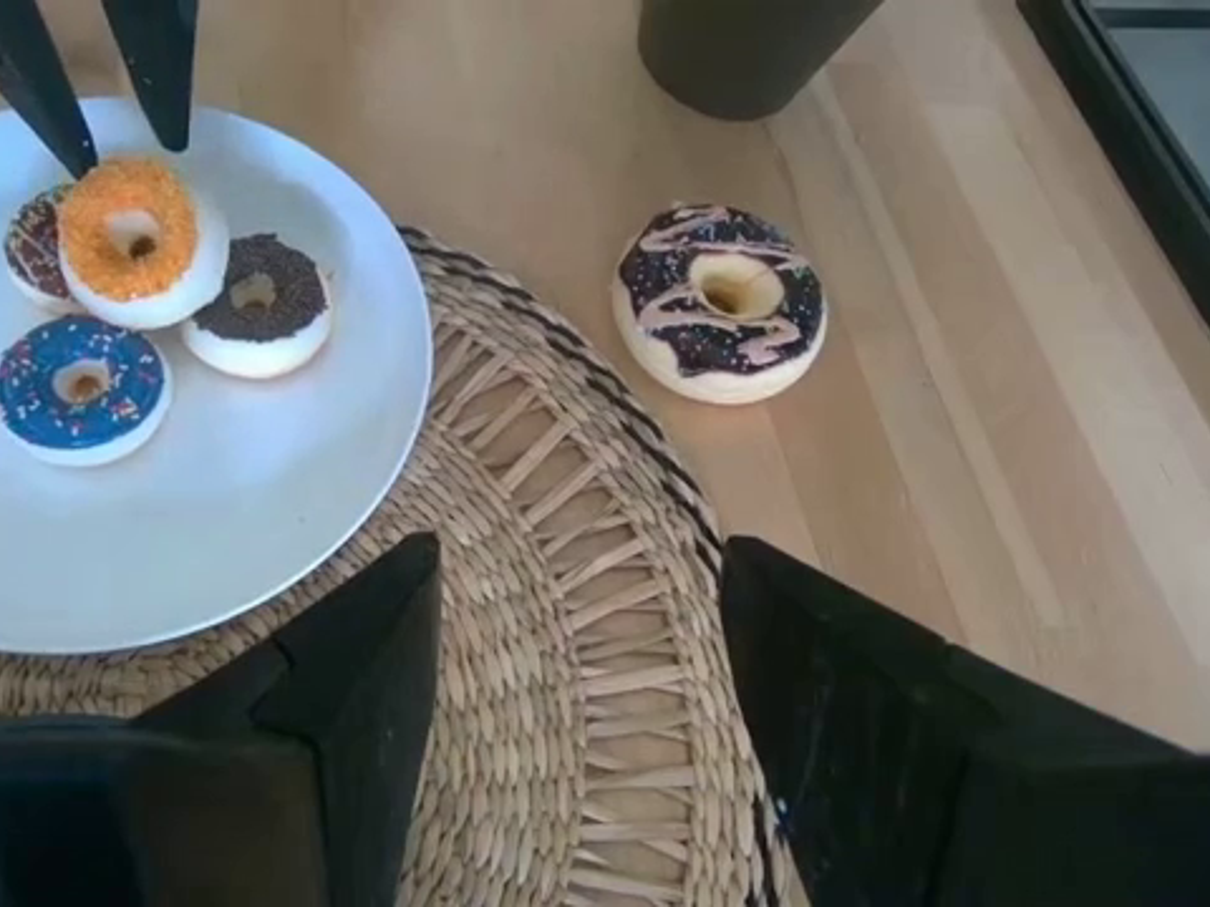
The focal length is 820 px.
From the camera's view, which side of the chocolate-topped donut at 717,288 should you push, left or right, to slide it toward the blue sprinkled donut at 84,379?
right

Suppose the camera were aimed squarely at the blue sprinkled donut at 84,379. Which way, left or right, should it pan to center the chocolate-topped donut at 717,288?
right

